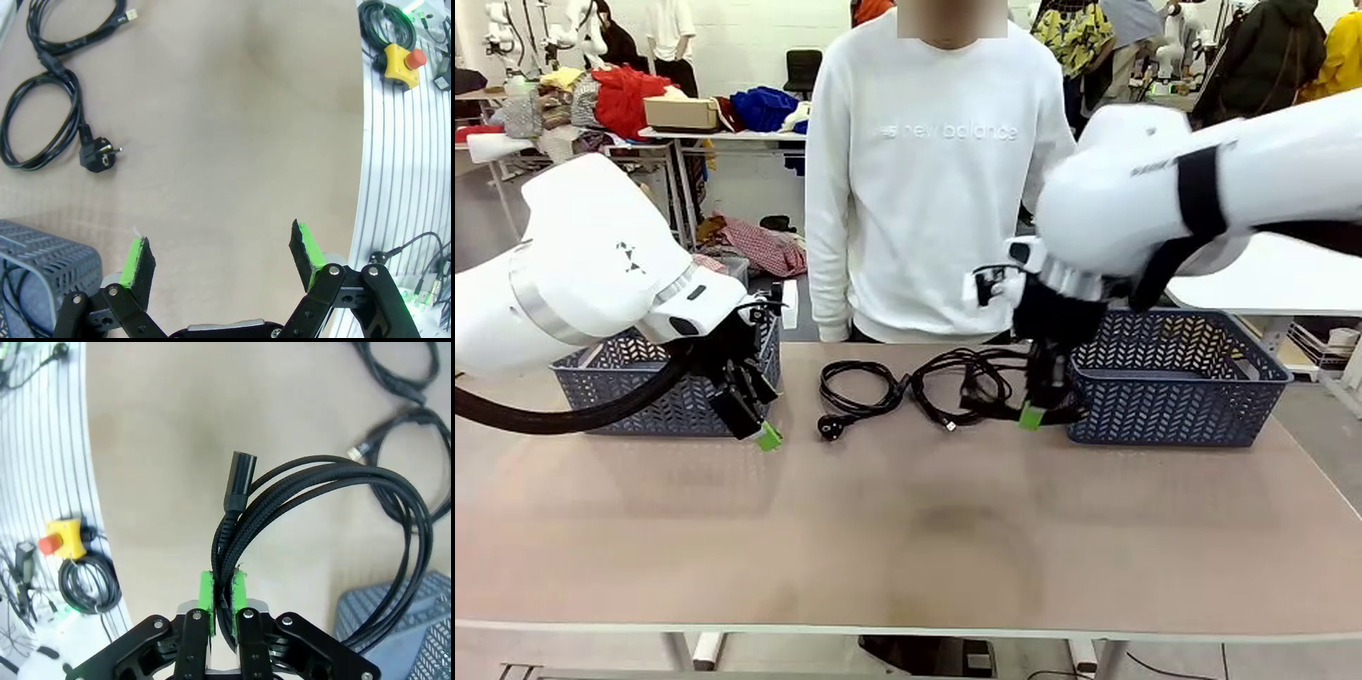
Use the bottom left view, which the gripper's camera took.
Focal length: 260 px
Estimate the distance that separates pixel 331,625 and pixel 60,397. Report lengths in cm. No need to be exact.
66cm

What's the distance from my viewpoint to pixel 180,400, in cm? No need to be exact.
28cm

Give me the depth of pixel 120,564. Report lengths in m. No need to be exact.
0.33m

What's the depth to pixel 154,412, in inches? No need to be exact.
11in

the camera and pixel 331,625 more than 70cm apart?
No

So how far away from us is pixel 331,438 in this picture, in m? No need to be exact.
0.28m

